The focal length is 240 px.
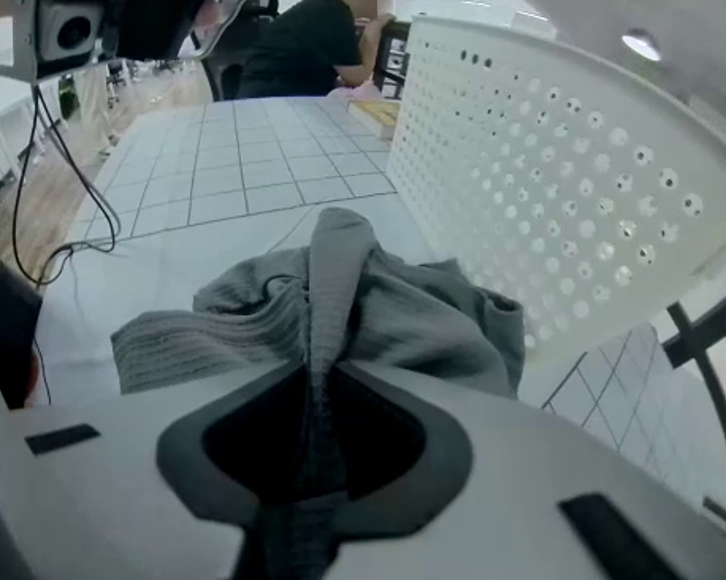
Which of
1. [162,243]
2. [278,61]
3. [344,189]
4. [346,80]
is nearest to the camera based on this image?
[162,243]

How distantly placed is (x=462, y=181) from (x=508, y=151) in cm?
5.4

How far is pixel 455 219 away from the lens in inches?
8.29

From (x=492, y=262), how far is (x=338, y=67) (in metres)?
0.86

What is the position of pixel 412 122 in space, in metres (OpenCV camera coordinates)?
(0.063, -0.185, 0.230)

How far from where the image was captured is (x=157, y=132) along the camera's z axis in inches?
10.92

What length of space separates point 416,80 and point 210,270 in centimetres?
29.0

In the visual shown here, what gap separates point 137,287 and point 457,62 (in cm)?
34.5

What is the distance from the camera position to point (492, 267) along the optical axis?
18.2cm

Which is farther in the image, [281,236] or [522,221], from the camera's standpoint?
[281,236]

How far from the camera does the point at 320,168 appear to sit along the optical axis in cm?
30.0

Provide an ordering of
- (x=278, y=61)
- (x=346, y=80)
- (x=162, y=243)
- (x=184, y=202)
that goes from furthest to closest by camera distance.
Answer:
1. (x=346, y=80)
2. (x=278, y=61)
3. (x=184, y=202)
4. (x=162, y=243)

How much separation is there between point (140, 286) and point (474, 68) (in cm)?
33.7

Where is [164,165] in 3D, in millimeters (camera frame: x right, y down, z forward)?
(-283, -170, 237)

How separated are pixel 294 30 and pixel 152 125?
1.833 feet

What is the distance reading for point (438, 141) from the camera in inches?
7.93

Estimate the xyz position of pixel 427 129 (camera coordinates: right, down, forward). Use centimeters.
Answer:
(7.2, -16.1, 21.0)

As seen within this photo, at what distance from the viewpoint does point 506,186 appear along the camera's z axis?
149 mm

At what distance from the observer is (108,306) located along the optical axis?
0.460ft

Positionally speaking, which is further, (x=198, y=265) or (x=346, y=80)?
(x=346, y=80)

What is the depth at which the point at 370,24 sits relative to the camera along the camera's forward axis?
56.6 centimetres

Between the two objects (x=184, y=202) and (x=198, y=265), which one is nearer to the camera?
(x=198, y=265)

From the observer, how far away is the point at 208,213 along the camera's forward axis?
216 mm
